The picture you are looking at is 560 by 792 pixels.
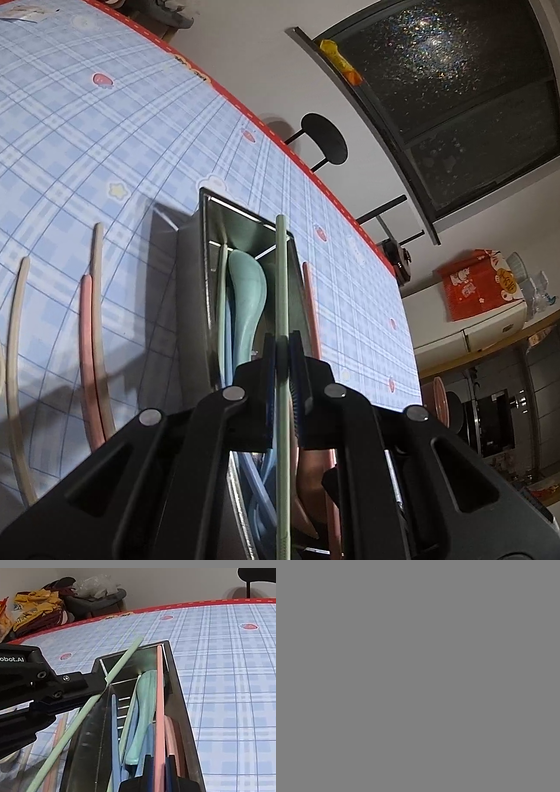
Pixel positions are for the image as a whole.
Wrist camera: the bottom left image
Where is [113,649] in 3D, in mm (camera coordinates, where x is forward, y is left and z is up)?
(400, 43, 55)

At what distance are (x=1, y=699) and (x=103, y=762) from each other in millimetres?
117

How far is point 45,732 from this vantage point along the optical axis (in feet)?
0.852

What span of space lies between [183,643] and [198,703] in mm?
147

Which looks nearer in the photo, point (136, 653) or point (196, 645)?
point (136, 653)

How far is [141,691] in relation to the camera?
250mm

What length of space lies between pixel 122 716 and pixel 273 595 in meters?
1.153

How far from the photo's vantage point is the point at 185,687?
0.257 m

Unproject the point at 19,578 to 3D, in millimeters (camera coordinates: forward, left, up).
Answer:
(1019, 653, 560)

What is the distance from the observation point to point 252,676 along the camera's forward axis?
23.9 cm

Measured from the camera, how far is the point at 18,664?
10.2cm

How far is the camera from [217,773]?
0.513ft

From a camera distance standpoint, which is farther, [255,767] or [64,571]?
[64,571]

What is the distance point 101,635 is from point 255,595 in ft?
3.117

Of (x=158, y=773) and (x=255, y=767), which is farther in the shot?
(x=255, y=767)

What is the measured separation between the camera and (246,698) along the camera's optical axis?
21.4cm

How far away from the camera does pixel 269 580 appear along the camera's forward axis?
0.834m
